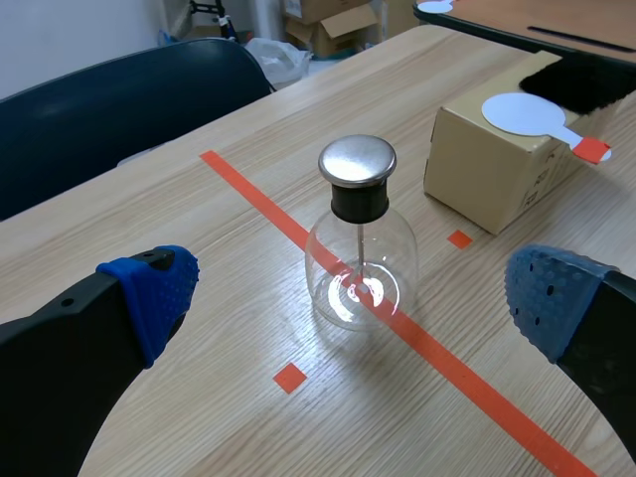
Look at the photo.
**Question:** Which is the far one, the spot at pixel (39, 417) or the spot at pixel (213, 291)?
**Answer:** spot at pixel (213, 291)

**Question:** Between the spot at pixel (118, 310) and the spot at pixel (517, 69), which is nearer the lens?
**Answer:** spot at pixel (118, 310)

**Question:** What's the z-distance of the spot at pixel (512, 332) from the camera? (Unit: cm) Roughly is fine. Digits only.
**Answer:** 32

